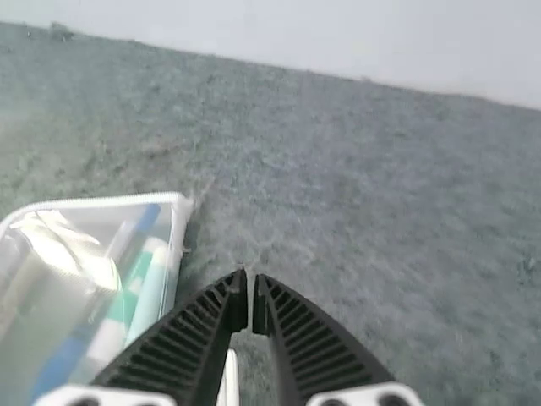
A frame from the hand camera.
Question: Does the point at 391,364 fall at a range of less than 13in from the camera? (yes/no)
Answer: yes

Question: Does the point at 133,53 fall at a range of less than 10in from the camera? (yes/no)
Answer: no

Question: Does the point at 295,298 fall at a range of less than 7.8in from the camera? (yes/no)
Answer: yes

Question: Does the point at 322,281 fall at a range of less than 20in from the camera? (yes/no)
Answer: yes

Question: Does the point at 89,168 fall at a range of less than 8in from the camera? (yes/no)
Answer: no

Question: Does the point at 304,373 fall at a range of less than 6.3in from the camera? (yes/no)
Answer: yes

